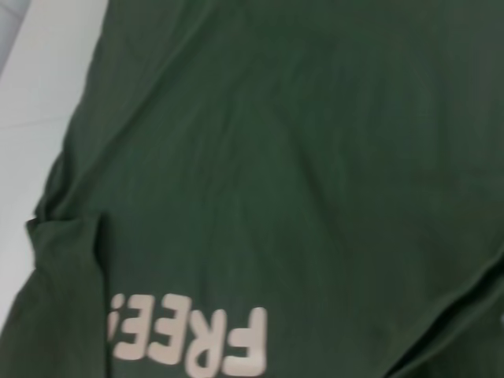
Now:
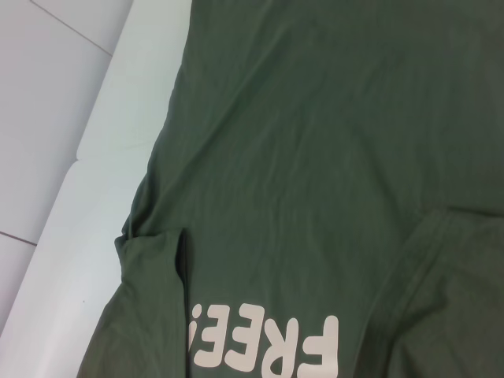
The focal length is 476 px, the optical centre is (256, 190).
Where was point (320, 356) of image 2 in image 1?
[246, 348]
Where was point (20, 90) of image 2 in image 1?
out of view
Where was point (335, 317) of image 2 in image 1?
[264, 309]
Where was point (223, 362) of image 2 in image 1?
[146, 355]
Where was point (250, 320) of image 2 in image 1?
[174, 311]
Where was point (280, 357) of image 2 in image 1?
[206, 350]
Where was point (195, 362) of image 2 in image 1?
[116, 355]
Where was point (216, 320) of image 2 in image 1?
[138, 310]
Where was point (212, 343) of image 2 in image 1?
[134, 335]
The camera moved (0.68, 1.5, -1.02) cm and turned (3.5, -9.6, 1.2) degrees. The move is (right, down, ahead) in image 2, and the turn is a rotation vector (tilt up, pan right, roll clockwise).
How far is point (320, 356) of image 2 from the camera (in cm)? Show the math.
Same point in image 1: (246, 348)
Lens distortion: small
With the camera's turn undone = (246, 348) rotated by (-3.5, 9.6, -1.2) degrees = (331, 382)
Shift in y = 382 − 356 = 26 px
Pixels from centre = 382 − 190 = 192 px
Depth = (focal length × move down − pixels from centre × move ahead) ÷ shift = (476 × 1.5 − 192 × (-1.02)) ÷ 26 = (714 − (-195.84)) ÷ 26 = 909.84 ÷ 26 = 35.0 cm
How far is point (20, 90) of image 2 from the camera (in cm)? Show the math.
Same point in image 1: out of view, so can't triangulate
Depth ≈ 80.5 cm
